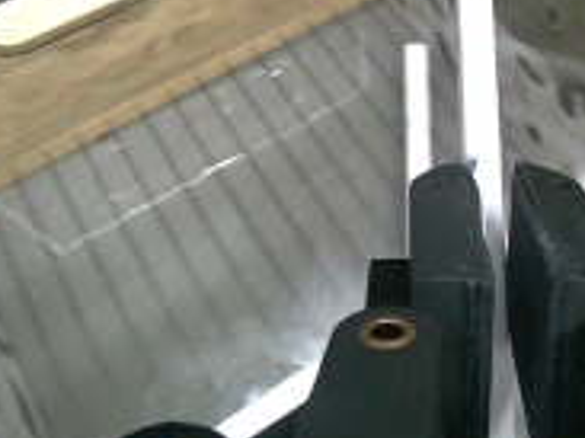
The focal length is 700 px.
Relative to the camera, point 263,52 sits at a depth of 234mm.
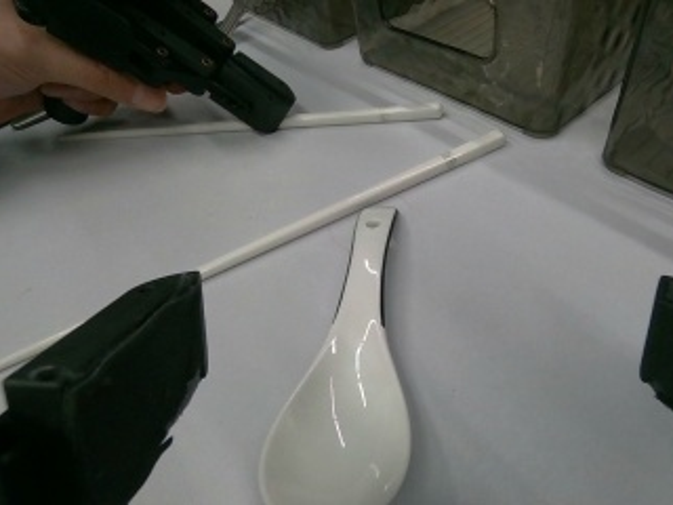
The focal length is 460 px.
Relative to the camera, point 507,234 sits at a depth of 186mm.
